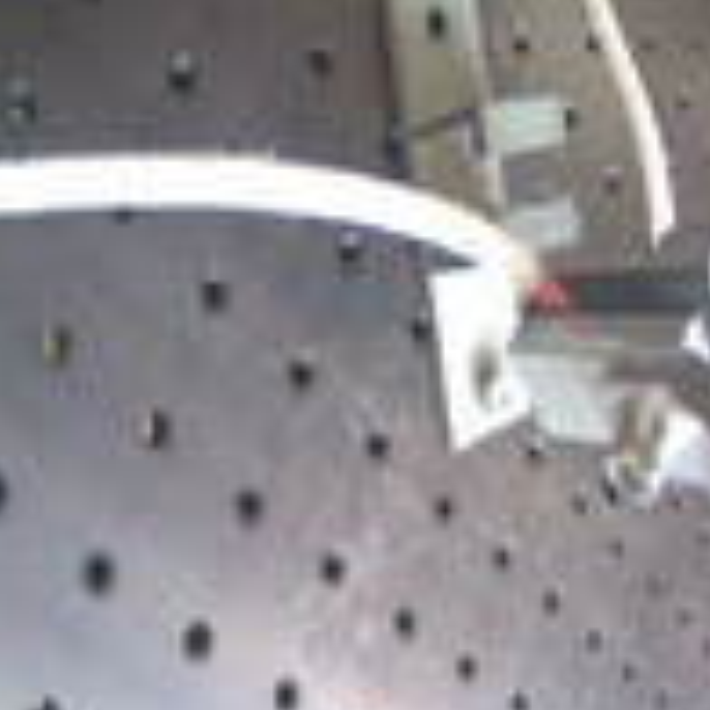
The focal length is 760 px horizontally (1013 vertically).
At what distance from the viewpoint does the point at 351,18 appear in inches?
6.86

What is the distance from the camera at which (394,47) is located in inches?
7.01

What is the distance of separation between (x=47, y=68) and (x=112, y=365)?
0.148ft

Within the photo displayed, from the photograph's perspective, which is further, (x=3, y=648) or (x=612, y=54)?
(x=612, y=54)

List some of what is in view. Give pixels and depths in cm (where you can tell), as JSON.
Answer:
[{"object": "fixture", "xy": [474, 76], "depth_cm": 19.3}, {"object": "cable", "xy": [184, 206]}]

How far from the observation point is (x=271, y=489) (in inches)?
6.36

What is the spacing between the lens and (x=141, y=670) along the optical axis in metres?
0.144

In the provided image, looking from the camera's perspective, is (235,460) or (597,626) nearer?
(235,460)

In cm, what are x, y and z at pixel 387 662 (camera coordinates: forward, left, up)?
(17.8, -0.8, -5.6)

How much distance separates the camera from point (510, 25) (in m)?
0.205

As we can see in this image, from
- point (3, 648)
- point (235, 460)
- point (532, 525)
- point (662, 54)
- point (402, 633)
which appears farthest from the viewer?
point (662, 54)

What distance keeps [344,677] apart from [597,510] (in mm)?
95

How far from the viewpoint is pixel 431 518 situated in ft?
0.611

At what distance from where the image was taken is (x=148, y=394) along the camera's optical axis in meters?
0.147

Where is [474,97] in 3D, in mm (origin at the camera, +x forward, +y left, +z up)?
(192, -31, 50)

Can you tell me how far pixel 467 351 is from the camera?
189 millimetres

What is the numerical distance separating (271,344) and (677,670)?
0.605 feet

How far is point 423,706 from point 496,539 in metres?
0.039
